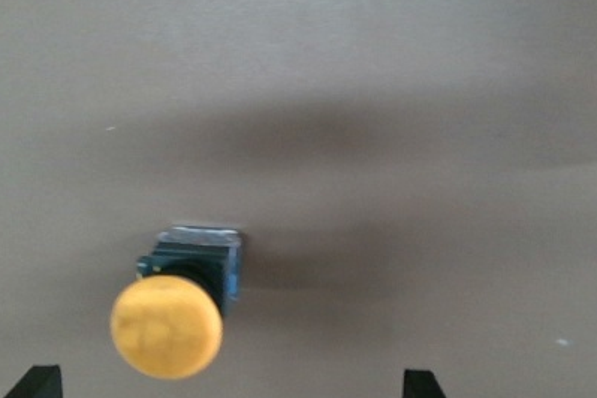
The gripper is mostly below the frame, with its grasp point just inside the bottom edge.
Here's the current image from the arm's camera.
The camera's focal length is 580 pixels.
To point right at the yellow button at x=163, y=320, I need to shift 2.8 centimeters left and 0.5 centimeters up.
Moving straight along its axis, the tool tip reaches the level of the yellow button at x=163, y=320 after 3.7 centimeters.
